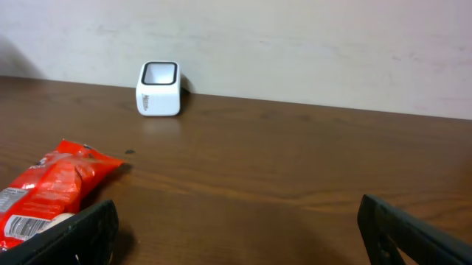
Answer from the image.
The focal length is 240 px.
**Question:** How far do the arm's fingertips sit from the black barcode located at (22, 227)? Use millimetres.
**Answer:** about 256 mm

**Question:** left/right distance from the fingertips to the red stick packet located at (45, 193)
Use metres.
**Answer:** 0.211 m left

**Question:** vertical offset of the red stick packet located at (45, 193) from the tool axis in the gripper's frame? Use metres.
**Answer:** 0.102 m down

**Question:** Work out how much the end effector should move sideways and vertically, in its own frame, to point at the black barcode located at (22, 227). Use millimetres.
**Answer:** 208 mm left, 112 mm down

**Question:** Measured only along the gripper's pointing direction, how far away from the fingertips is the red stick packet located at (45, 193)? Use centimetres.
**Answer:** about 13.8 cm

